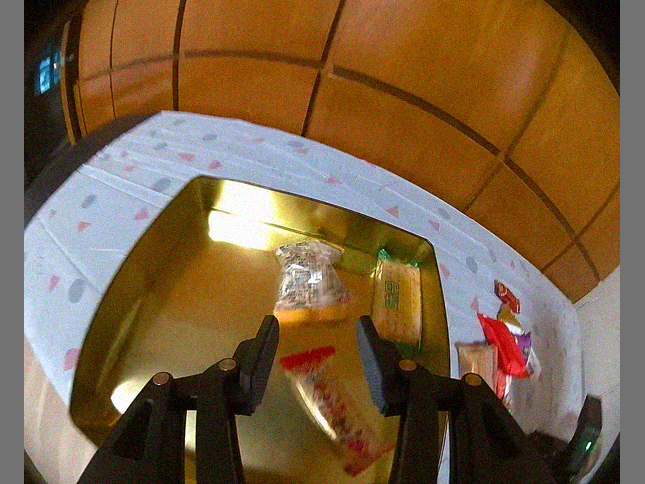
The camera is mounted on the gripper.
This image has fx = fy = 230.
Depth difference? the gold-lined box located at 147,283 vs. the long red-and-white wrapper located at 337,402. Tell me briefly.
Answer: That's about 3.3 cm.
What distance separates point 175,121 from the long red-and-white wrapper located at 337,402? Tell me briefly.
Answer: Looks like 59.5 cm.
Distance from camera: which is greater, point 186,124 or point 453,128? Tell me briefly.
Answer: That's point 186,124.
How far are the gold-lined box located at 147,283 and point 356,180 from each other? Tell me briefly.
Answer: It comes to 32.8 cm.
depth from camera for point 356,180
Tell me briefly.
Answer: It's 35.6 cm away.
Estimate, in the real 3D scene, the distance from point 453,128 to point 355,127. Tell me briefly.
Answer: About 19.3 cm apart.
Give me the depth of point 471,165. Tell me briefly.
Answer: Depth: 35.5 cm.
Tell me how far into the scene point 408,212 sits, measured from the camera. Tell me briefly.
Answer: 34.4 cm from the camera.
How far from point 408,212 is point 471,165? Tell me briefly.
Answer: I'd say 20.1 cm.
